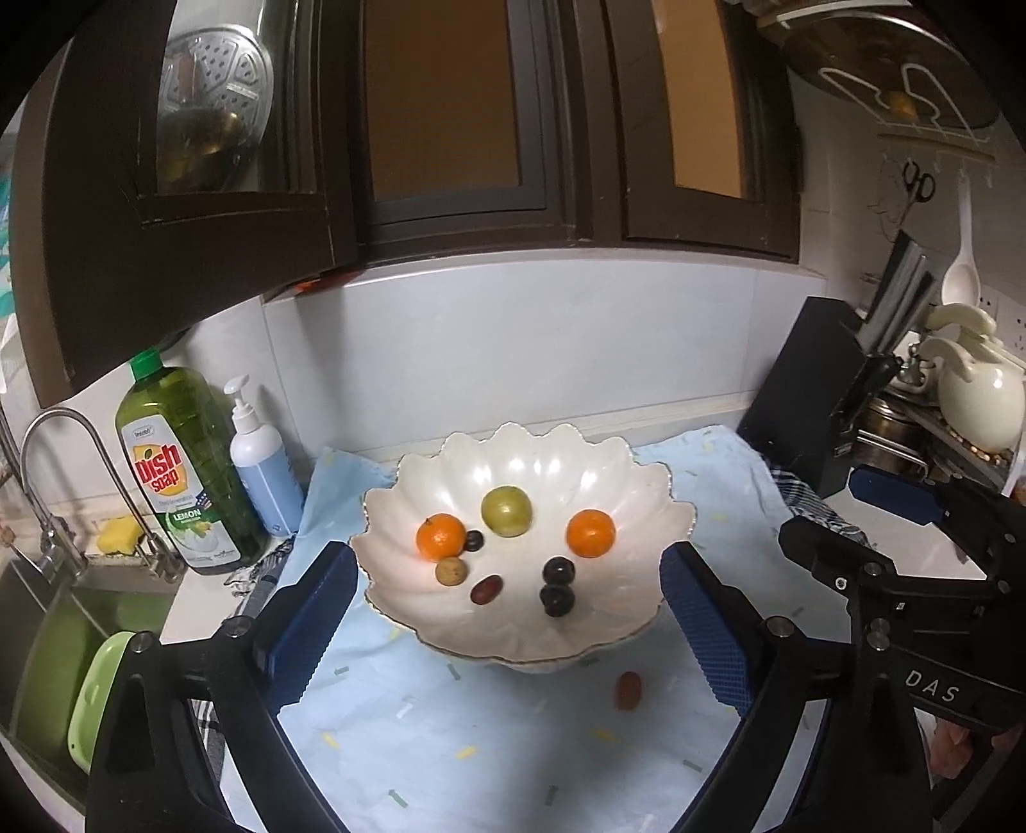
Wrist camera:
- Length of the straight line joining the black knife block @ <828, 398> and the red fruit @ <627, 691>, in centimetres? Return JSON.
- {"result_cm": 36.3}
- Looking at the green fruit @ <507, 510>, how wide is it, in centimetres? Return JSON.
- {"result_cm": 4.7}
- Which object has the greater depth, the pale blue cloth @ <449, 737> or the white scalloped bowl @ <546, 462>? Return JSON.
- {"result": "white scalloped bowl"}
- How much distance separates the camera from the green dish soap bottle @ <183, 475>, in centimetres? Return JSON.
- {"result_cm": 27.7}
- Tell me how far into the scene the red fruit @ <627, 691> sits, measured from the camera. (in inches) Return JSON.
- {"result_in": 8.9}
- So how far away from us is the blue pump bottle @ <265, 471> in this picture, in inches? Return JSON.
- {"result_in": 13.4}
